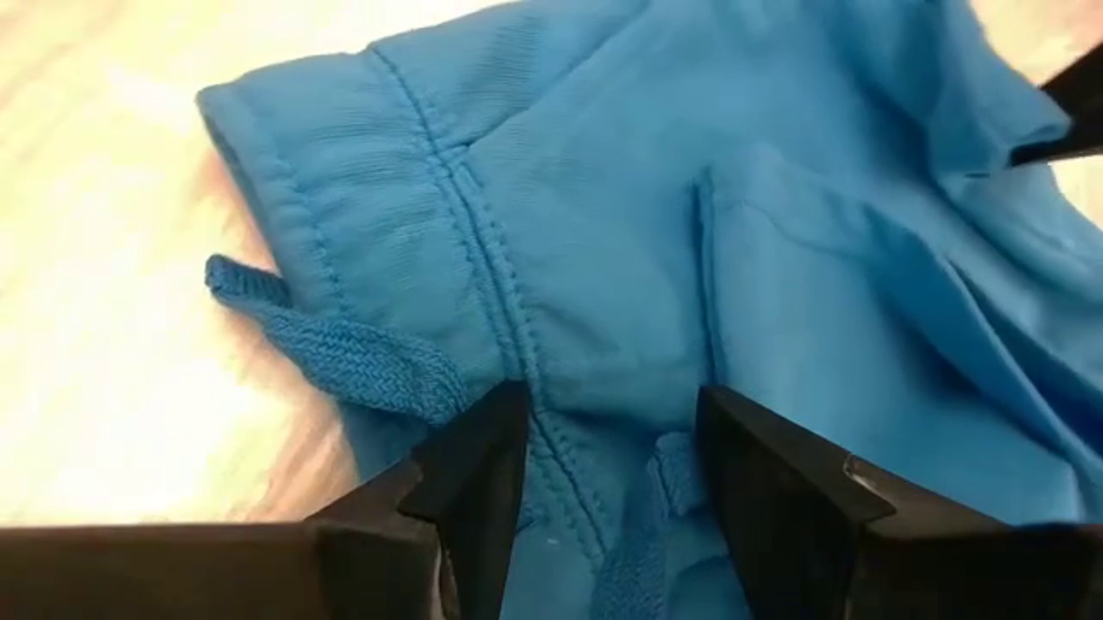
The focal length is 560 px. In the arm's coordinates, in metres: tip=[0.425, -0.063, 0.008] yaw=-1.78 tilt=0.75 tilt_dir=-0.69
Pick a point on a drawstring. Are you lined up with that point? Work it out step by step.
Drawstring: at (336, 352)
Spot straight below the gripper: (596, 416)
Offset right in the picture ≈ -0.051 m
Offset up in the picture ≈ 0.009 m
Picture right, in the arm's axes = (cos(yaw), sin(yaw)) = (cos(-1.78), sin(-1.78)) = (-0.208, -0.978)
Picture up, in the arm's axes = (-sin(yaw), cos(yaw)) = (0.978, -0.208)
Move = offset right × picture right + offset up × picture up = -0.051 × (-0.208, -0.978) + 0.009 × (0.978, -0.208) = (0.019, 0.048) m
Goal = tip + move = (0.425, -0.063) + (0.019, 0.048) = (0.444, -0.015) m
Length of the move = √(0.019² + 0.048²) = 0.052 m
Lined up (within 0.02 m)? 0.052 ≥ 0.02, so no
